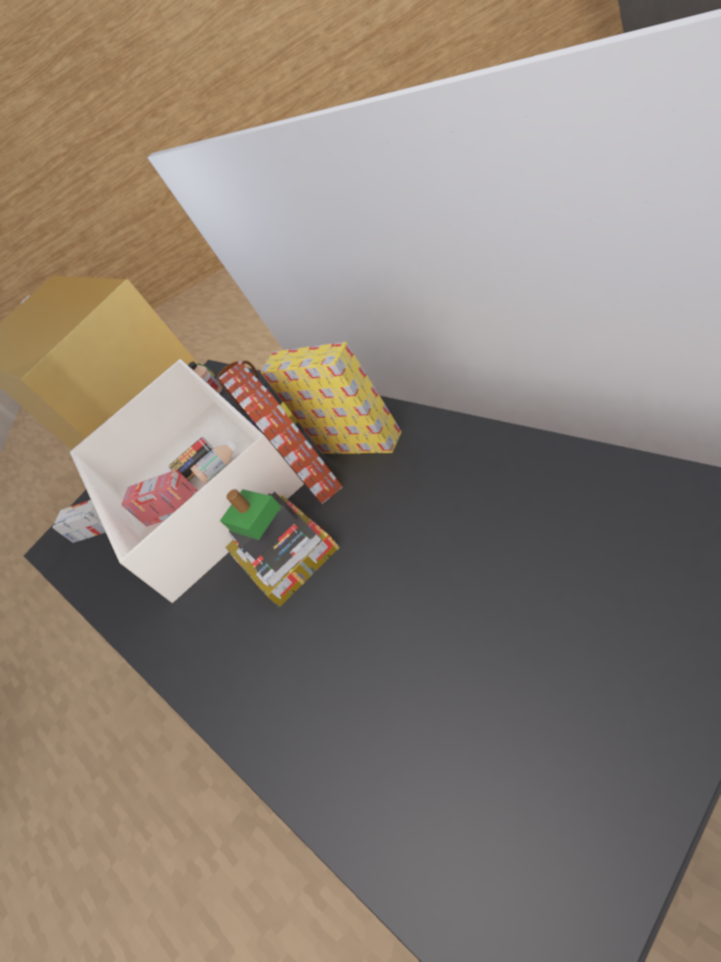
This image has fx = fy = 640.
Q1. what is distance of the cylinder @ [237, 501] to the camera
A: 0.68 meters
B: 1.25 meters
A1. B

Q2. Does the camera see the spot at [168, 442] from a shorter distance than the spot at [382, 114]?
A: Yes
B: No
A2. B

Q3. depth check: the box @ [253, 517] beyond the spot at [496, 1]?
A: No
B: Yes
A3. A

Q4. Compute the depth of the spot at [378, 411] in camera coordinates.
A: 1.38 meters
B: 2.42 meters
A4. A

